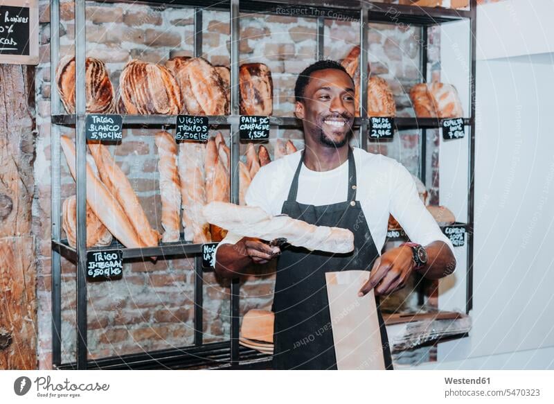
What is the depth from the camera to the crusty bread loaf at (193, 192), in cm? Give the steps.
Edges: (191, 142), (195, 243)
Real size across the view ≈ 32.3 cm
Size in the image = √((195 − 191)² + (243 − 142)²) = 101 px
Focal length ≈ 730 px
Distance = focal length × real size / size in the image = 730 × 32.3 / 101 = 233.5 cm
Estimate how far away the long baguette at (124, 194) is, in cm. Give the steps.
Edges: (89, 141), (157, 245)
Real size across the view ≈ 38.3 cm
Size in the image = √((157 − 89)² + (245 − 141)²) = 124 px
Distance = focal length × real size / size in the image = 730 × 38.3 / 124 = 225.5 cm
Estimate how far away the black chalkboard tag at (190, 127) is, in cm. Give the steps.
Edges: (175, 128), (209, 128)
Real size across the view ≈ 10.2 cm
Size in the image = 209 − 175 = 34 px
Distance = focal length × real size / size in the image = 730 × 10.2 / 34 = 219.0 cm
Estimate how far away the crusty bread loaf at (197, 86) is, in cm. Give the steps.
Edges: (188, 57), (212, 115)
Real size across the view ≈ 20.0 cm
Size in the image = √((212 − 188)² + (115 − 57)²) = 63 px
Distance = focal length × real size / size in the image = 730 × 20.0 / 63 = 231.7 cm
